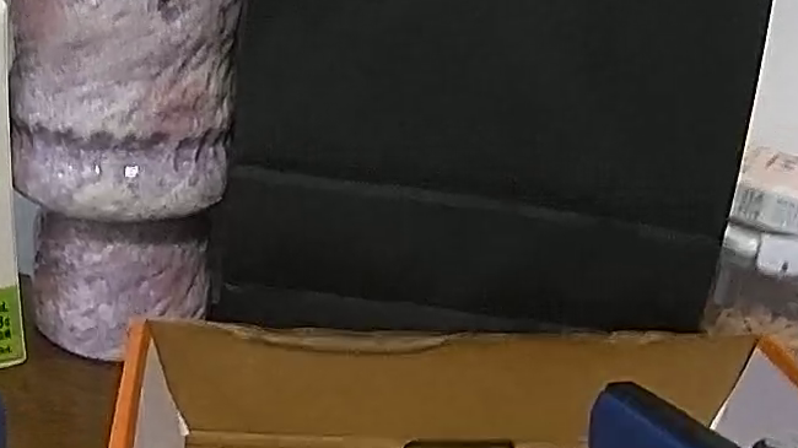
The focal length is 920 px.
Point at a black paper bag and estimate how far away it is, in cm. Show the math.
Location: (503, 20)
Edge pixels: (241, 37), (751, 108)
Size in the image = √((751 - 241)² + (108 - 37)²) = 515 px
True size ≈ 24.8 cm
Depth = focal length × true size / size in the image = 920 × 24.8 / 515 = 44.3 cm
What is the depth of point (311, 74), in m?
0.437
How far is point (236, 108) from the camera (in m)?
0.448
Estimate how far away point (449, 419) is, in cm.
43.9
